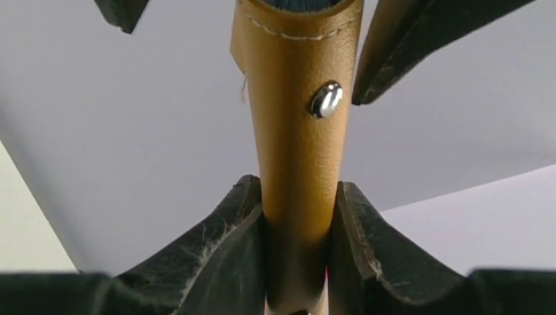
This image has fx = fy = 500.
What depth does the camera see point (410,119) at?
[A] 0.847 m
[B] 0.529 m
[A] 0.847 m
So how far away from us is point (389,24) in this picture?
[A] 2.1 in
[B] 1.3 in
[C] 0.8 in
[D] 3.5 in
[D] 3.5 in
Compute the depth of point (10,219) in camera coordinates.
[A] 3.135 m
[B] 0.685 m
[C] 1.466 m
[B] 0.685 m
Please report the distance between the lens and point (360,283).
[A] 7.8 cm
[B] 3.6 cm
[A] 7.8 cm
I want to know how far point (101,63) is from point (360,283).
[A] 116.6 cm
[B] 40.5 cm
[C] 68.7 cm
[C] 68.7 cm
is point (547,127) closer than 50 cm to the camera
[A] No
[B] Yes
[A] No
